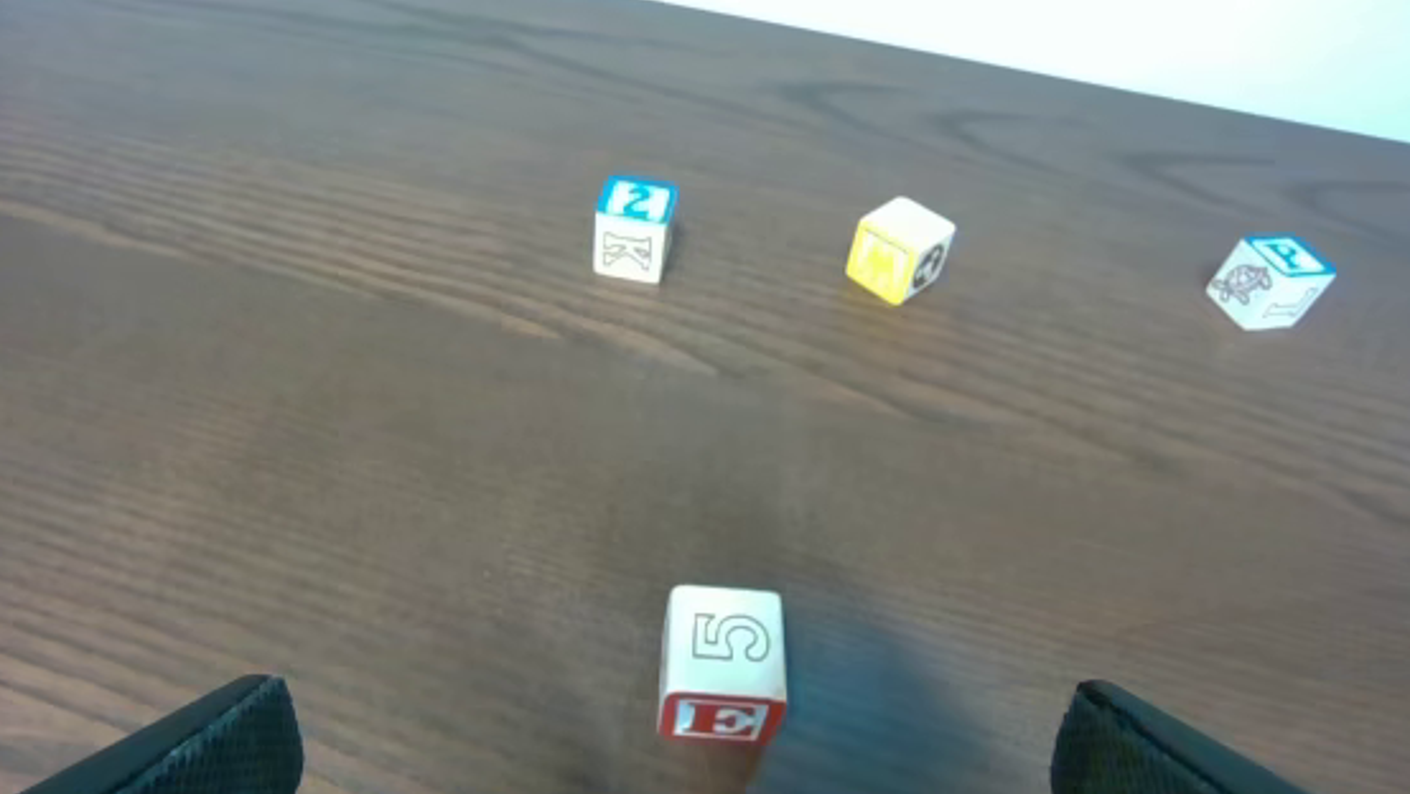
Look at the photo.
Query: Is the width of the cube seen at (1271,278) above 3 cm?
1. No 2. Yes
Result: 2. Yes
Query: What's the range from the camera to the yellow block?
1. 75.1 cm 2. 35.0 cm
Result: 2. 35.0 cm
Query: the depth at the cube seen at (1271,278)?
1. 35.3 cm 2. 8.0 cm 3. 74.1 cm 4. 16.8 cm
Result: 1. 35.3 cm
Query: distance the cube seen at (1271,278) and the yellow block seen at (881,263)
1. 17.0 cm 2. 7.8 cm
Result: 1. 17.0 cm
